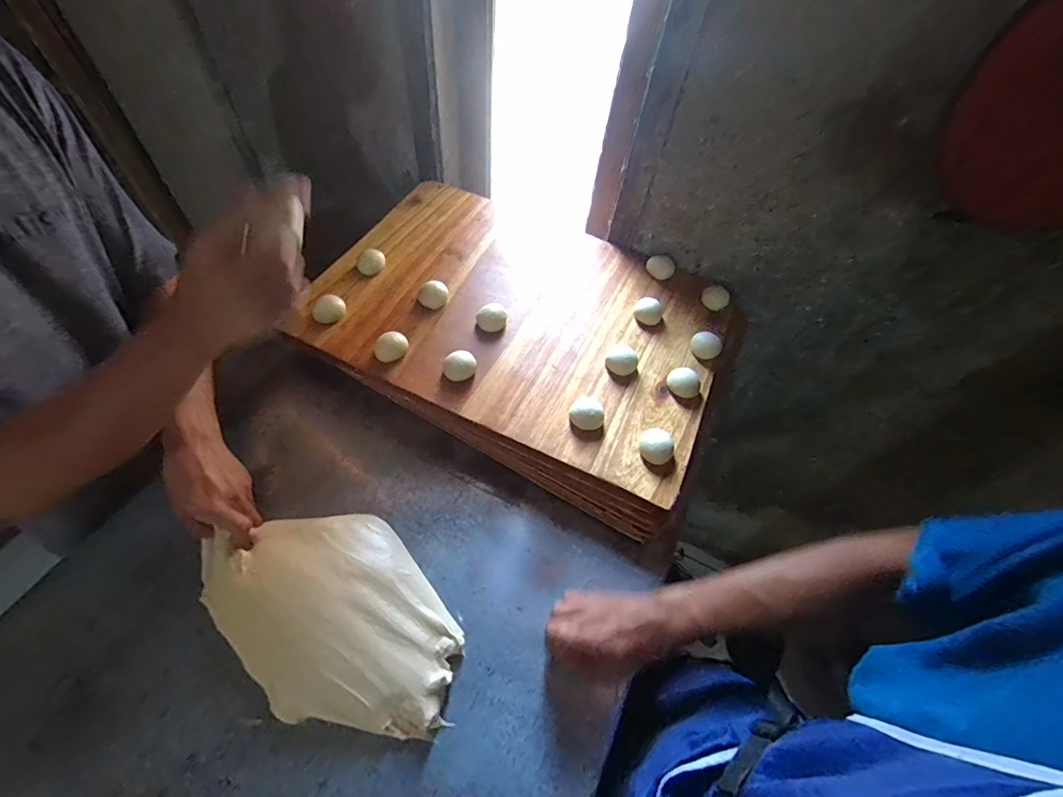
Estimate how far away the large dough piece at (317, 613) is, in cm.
47.9
